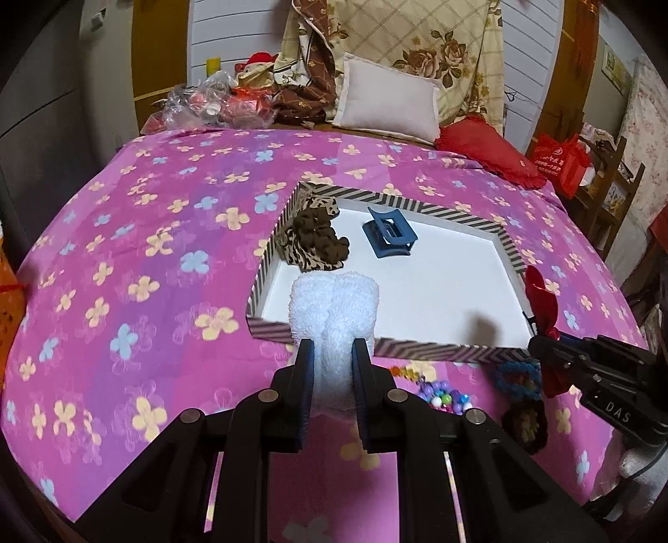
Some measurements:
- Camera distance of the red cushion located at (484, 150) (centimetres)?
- Roughly 65.8 cm from the viewpoint.
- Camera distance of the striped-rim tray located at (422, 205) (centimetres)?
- Roughly 34.5 cm from the viewpoint.
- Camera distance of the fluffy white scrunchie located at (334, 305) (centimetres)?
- Roughly 12.4 cm from the viewpoint.
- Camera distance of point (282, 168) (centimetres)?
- Roughly 44.6 cm from the viewpoint.
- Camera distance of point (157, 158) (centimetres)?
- Roughly 44.5 cm from the viewpoint.
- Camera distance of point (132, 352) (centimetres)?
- Roughly 18.7 cm from the viewpoint.
